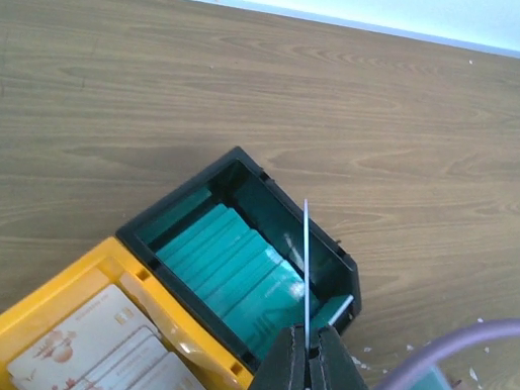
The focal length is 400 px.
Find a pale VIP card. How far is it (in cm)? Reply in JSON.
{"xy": [72, 348], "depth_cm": 28.2}
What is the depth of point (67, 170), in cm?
34.8
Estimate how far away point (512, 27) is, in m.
0.688
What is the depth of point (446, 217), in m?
0.494
